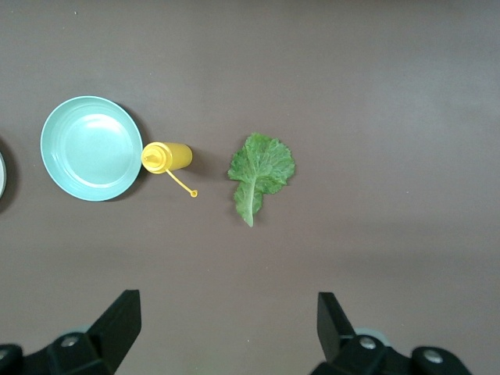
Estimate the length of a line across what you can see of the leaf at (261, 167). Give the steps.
Actual size ≈ 14.0 cm
Opposite edges: (234, 200), (281, 143)
Size in the image = sqrt((281 - 234)^2 + (200 - 143)^2) = 74 px
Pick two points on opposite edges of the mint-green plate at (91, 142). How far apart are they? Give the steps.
Actual size ≈ 19.9 cm
Opposite edges: (91, 96), (91, 200)
Size in the image = 200 - 96 = 104 px
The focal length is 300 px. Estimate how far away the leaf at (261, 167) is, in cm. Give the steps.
Distance from the camera = focal length * actual size / size in the image = 300 * 14.0 / 74 = 56.8 cm
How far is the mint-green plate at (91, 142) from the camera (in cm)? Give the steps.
Distance from the camera = focal length * actual size / size in the image = 300 * 19.9 / 104 = 57.4 cm
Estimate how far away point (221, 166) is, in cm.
59.4
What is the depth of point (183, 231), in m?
0.615
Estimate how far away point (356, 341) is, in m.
0.106
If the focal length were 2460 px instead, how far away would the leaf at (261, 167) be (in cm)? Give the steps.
Distance from the camera = focal length * actual size / size in the image = 2460 * 14.0 / 74 = 465.4 cm
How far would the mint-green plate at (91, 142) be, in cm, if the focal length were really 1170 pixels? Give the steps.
Distance from the camera = focal length * actual size / size in the image = 1170 * 19.9 / 104 = 223.9 cm
